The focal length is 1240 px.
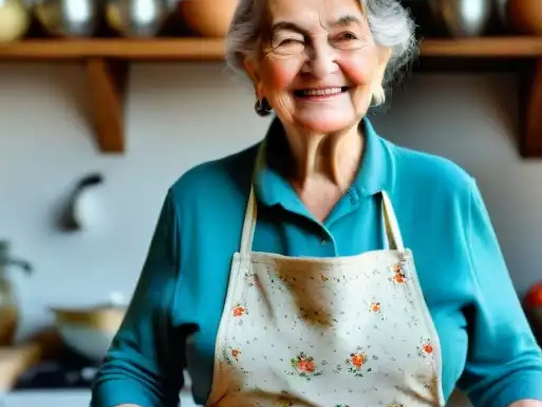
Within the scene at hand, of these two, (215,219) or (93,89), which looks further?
(93,89)

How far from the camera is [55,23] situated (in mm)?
3112

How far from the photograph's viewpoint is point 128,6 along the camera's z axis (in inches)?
121

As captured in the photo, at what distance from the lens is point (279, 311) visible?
172 cm

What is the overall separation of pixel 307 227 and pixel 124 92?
5.66ft

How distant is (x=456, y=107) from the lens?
3400 millimetres

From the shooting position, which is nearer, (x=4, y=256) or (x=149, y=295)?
(x=149, y=295)

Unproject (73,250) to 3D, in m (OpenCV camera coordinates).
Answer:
(-0.54, 0.13, 3.43)

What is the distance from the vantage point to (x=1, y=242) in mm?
3304

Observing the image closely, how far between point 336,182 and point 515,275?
5.82 ft

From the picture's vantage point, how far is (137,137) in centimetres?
339

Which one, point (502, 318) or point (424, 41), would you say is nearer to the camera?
point (502, 318)

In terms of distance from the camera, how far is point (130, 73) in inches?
133

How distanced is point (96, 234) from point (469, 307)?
1.85m

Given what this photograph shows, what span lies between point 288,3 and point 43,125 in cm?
187

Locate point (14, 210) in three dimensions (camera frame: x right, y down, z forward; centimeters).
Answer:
(-70, 2, 345)

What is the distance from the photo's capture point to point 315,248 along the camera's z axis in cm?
174

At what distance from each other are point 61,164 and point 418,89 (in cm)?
100

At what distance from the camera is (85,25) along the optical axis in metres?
3.12

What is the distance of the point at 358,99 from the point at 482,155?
5.84 ft

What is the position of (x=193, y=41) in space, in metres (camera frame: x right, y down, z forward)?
(-0.19, -0.39, 3.04)
